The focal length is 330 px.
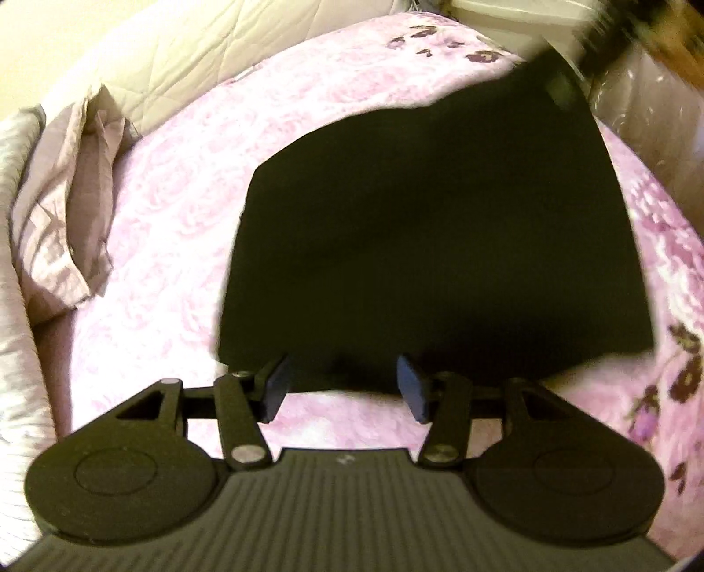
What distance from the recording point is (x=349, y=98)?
14.88 inches

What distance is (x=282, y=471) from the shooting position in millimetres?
57

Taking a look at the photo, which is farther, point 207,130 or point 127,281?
point 207,130

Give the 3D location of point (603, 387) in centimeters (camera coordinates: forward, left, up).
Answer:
(16.1, -16.4, -6.4)

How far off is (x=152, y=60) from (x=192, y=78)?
10.7 centimetres

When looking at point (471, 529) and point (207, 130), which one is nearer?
point (471, 529)

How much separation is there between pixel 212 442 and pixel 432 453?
0.767 ft

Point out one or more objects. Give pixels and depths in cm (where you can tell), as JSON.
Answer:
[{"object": "black garment", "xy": [431, 229]}, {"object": "crumpled lilac cloth", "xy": [66, 211]}, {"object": "cream quilted cover", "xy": [185, 57], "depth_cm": 47.2}, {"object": "pink flowered bedspread", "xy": [176, 185], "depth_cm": 41.6}]

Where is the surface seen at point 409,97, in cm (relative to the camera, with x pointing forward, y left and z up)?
(34.1, -6.8, 23.0)

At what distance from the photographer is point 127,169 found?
1.648ft

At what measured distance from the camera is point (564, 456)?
5.2 cm

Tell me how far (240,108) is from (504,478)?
57.8 cm

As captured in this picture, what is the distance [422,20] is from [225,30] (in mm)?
383

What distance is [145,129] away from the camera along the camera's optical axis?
0.549 meters

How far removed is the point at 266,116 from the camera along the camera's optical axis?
16.50 inches

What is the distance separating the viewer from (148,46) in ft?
1.394

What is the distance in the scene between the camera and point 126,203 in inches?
17.82

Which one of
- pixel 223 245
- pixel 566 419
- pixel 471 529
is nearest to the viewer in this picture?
pixel 471 529
